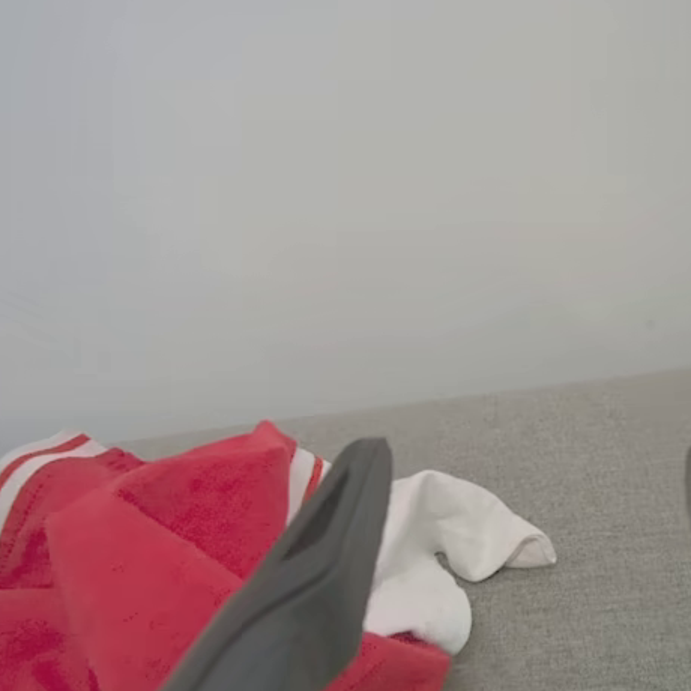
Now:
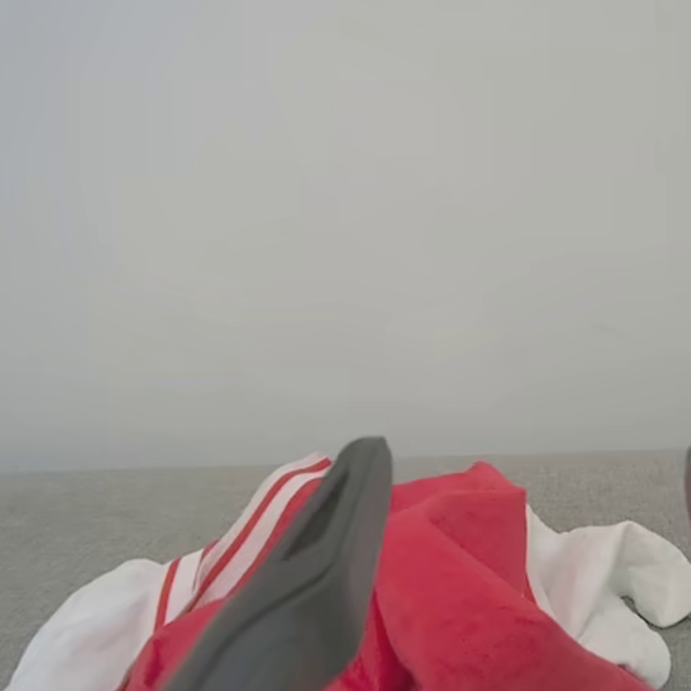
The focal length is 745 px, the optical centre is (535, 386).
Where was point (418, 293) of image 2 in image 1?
[235, 244]
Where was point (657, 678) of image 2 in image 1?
[453, 640]
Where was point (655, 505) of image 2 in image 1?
[484, 450]
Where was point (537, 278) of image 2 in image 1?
[365, 219]
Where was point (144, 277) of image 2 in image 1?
out of view
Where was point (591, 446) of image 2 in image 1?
[445, 396]
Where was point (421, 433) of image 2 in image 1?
[260, 398]
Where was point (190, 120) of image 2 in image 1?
out of view
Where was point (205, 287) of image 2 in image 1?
out of view
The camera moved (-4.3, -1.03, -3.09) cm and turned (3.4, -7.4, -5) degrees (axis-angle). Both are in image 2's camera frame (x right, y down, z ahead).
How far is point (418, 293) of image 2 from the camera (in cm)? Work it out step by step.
Match in image 1: (235, 244)
Lens distortion: small
With the camera's turn undone = (235, 244) rotated by (-3.4, 7.4, 5) degrees = (355, 274)
Parallax in x = 355 - 418 = -63 px
Pixels from centre = 355 - 535 = -180 px
Depth = (focal length × move right - pixels from centre × move ahead) / parallax = (745 × (-4.3) - (-180) × (-3.09)) / (-63) = (-3203.5 - 556.2) / (-63) = -3759.7 / (-63) = 59.7 cm
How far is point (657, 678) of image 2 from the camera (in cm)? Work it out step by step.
Match in image 1: (453, 640)
Lens distortion: small
With the camera's turn undone = (453, 640) rotated by (-3.4, 7.4, 5) degrees = (525, 684)
Parallax in x = 525 - 657 = -132 px
Pixels from centre = 525 - 535 = -10 px
Depth = (focal length × move right - pixels from centre × move ahead) / parallax = (745 × (-4.3) - (-10) × (-3.09)) / (-132) = (-3203.5 - 30.9) / (-132) = -3234.4 / (-132) = 24.5 cm
